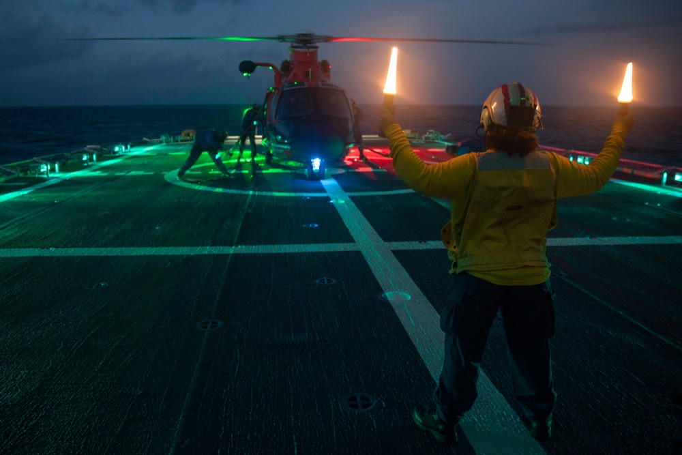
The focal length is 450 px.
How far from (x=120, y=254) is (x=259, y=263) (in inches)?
76.4

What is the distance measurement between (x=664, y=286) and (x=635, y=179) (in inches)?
340

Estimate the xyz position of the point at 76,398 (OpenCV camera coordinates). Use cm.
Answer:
(-176, 114, 301)

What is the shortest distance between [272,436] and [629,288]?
165 inches

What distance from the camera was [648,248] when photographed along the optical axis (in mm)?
6246

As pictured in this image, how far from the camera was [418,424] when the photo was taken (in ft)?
8.96

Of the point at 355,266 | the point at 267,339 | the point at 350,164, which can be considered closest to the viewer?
the point at 267,339

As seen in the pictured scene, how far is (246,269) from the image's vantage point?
17.9ft

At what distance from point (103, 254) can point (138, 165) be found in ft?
32.4

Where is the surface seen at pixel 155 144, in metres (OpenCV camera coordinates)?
(-9.31, -4.18, 22.73)

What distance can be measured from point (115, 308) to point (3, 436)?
1804mm

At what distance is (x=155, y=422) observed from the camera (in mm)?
2770

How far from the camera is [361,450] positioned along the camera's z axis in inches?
101

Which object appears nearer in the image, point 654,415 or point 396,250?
point 654,415

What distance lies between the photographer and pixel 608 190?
34.6 ft

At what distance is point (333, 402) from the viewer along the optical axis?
2.98m

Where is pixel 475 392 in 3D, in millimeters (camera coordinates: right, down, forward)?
(765, 937, 2568)

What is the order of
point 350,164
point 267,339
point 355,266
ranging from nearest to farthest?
point 267,339, point 355,266, point 350,164

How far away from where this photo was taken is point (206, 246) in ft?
20.7

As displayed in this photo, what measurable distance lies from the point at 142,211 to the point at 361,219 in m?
4.11

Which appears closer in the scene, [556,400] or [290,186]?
[556,400]

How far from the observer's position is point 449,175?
7.83 feet

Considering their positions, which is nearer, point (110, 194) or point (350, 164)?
point (110, 194)
